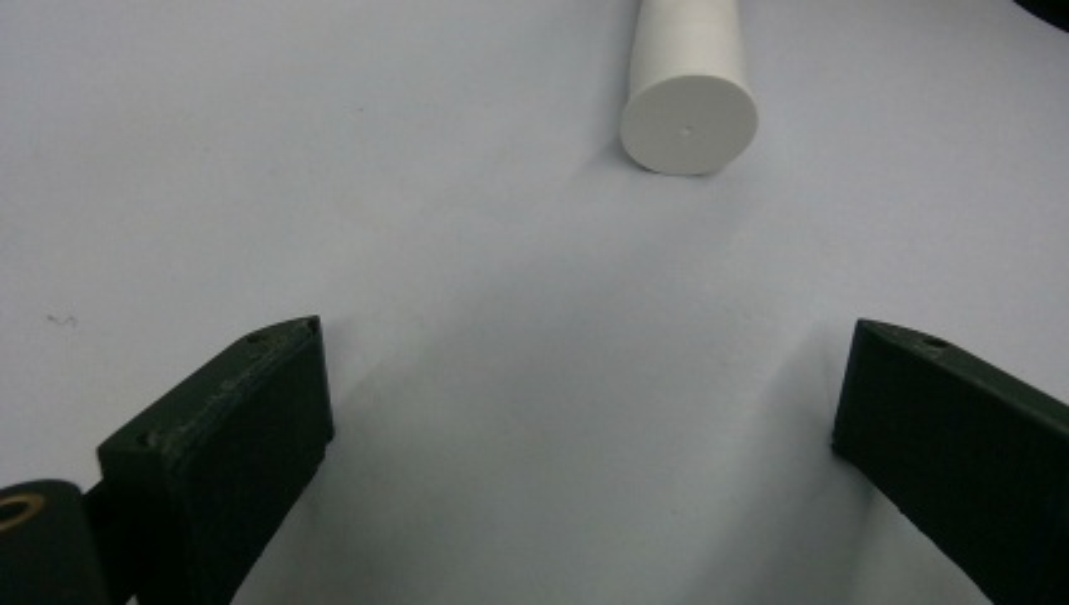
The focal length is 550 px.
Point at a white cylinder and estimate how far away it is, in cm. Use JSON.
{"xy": [689, 122], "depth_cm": 11.0}
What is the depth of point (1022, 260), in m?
0.115
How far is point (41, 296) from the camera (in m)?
0.112
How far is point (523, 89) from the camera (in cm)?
13.7
